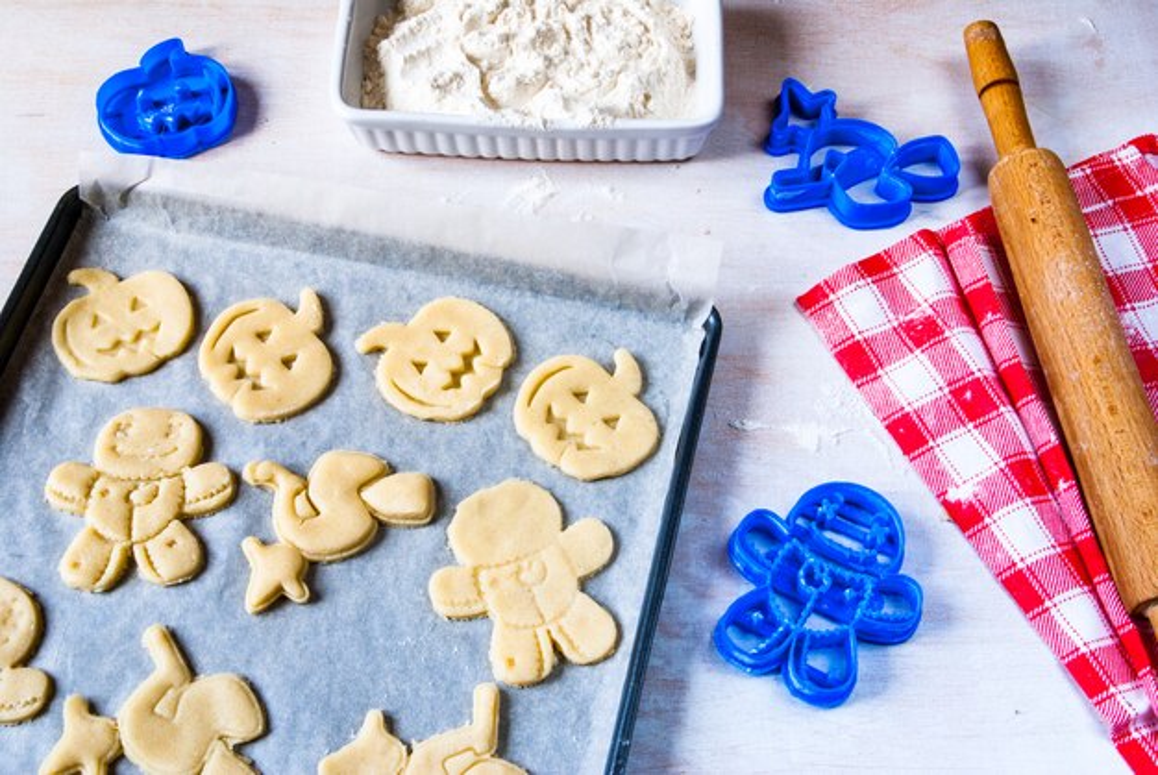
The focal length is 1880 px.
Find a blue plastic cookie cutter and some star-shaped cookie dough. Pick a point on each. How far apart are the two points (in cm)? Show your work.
Blue plastic cookie cutter: at (818, 590), depth ~ 91.1 cm
Star-shaped cookie dough: at (274, 574), depth ~ 90.3 cm
Difference in the image plane ~ 26.2 cm
Depth difference = 91.1 - 90.3 = 0.8 cm
Straight-line distance = sqrt(difference in the image plane**2 + depth difference**2) = sqrt(26.2**2 + 0.8**2) = 26.2 cm
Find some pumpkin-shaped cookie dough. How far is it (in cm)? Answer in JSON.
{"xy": [441, 359], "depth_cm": 97.1}
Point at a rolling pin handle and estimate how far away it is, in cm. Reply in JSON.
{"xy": [997, 89], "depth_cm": 104.1}
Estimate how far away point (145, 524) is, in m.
0.921
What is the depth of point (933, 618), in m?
0.923
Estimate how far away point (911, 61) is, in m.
1.120
